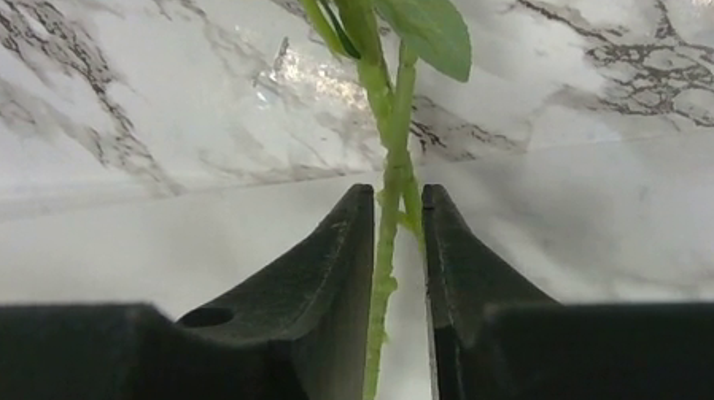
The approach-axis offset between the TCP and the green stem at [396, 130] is twenty-five millimetres.
